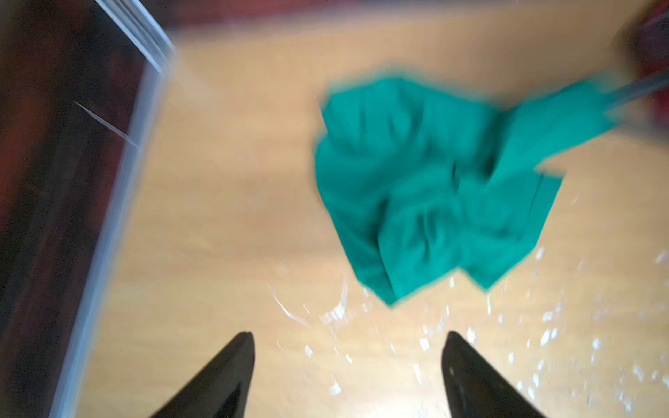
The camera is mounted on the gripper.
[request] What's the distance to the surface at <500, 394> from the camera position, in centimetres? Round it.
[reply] Its depth is about 6 centimetres.
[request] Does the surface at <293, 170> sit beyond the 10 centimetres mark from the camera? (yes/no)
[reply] yes
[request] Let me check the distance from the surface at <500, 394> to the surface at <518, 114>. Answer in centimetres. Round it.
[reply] The distance is about 32 centimetres.
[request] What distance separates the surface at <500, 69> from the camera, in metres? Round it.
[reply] Depth: 0.32 metres.
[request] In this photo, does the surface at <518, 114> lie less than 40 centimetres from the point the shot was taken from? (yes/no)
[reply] yes
